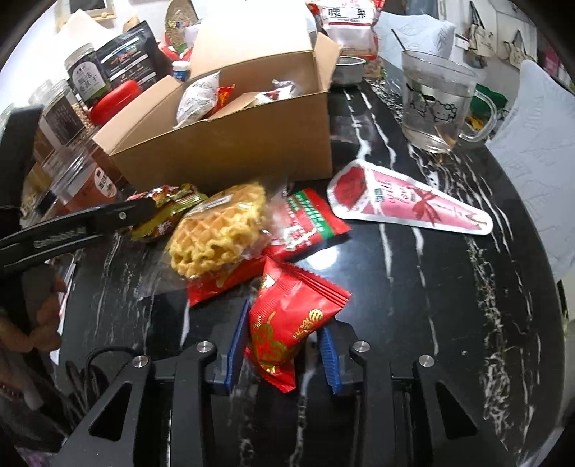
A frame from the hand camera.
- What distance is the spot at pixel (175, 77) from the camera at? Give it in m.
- 0.282 meters
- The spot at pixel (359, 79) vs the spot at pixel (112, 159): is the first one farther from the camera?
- yes
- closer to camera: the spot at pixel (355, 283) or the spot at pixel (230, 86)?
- the spot at pixel (355, 283)
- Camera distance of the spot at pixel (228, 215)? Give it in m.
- 0.143 meters
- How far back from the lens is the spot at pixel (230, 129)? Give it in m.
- 0.154 meters
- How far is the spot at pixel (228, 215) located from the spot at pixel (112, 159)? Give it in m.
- 0.178 meters
